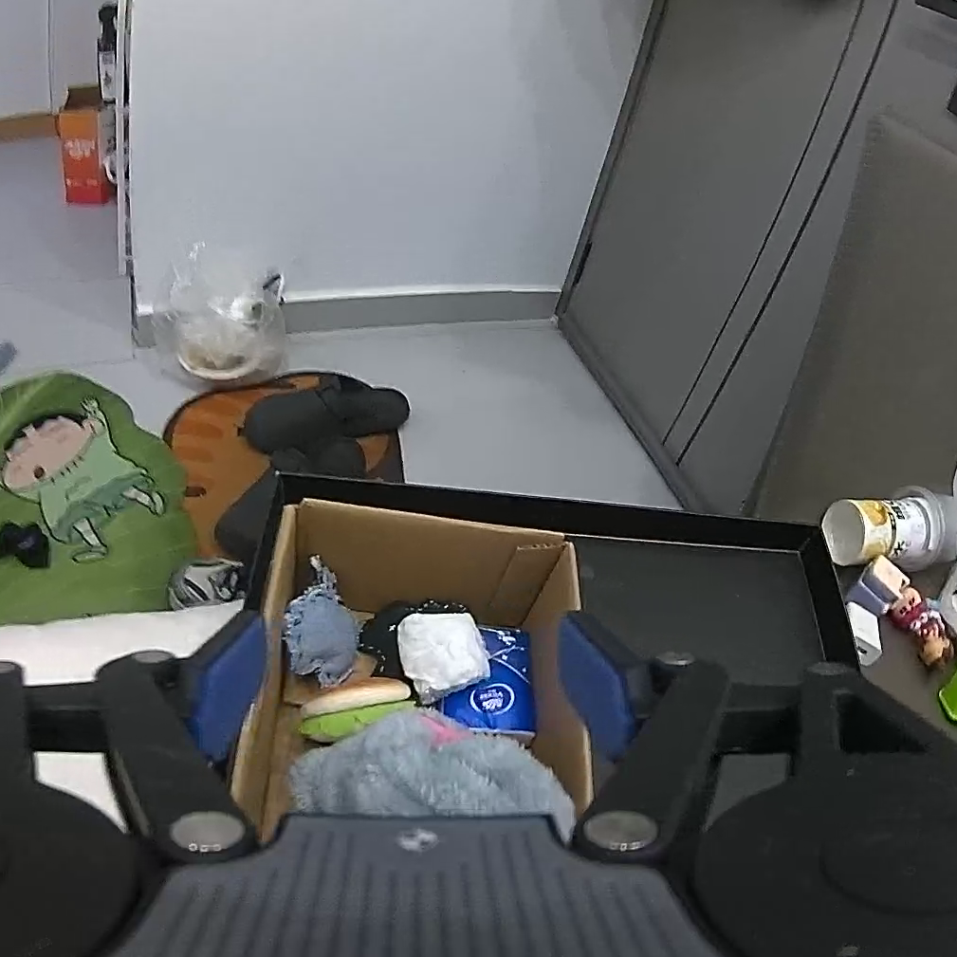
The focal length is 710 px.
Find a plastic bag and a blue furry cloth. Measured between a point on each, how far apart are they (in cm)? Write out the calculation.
Plastic bag: at (221, 326), depth ≈ 114.8 cm
Blue furry cloth: at (415, 763), depth ≈ 27.3 cm
Offset in the image plane ≈ 47.4 cm
Depth offset = 114.8 - 27.3 = 87.5 cm
Distance = √(offset in the image plane² + depth offset²) = √(47.4² + 87.5²) = 99.5 cm
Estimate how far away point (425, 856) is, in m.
0.056
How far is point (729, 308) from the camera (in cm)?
106.4
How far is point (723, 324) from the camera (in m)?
1.084
